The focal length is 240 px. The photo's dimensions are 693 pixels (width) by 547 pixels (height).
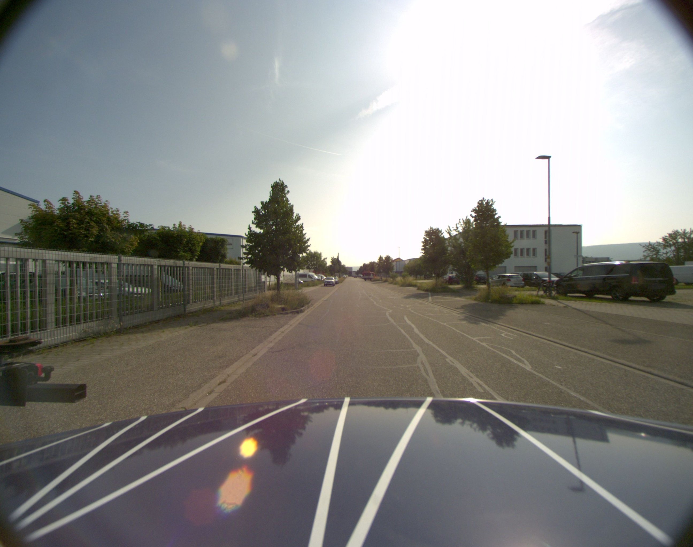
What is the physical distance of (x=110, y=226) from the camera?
7499 mm

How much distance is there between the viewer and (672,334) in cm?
608

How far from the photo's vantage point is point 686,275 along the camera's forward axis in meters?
23.7

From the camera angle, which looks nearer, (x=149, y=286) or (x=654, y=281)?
(x=149, y=286)

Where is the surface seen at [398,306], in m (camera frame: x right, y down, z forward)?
(2.66, 1.60, 12.83)

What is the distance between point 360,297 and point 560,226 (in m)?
42.5

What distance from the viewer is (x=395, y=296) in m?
19.5

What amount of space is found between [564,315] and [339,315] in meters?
8.47

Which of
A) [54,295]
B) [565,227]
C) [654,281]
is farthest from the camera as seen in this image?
[565,227]

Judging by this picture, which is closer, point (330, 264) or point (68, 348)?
point (68, 348)

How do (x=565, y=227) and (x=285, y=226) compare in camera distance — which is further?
(x=565, y=227)

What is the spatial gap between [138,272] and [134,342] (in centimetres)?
229

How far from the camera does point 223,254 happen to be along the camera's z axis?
1418cm

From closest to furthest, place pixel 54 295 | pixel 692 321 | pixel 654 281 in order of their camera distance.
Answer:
pixel 54 295 < pixel 692 321 < pixel 654 281

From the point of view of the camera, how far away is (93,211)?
280 inches

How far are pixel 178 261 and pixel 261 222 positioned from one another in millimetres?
3760

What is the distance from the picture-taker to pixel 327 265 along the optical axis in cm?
5705

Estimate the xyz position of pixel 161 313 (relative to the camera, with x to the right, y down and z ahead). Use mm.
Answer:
(-6268, 1248, 8183)

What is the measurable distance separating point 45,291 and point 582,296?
77.7 ft

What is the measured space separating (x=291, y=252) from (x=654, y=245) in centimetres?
7175

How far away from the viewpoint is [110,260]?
7.35 m

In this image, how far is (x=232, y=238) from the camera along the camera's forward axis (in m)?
35.6

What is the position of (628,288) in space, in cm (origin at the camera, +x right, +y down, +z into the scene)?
(1310, 57, 1137)
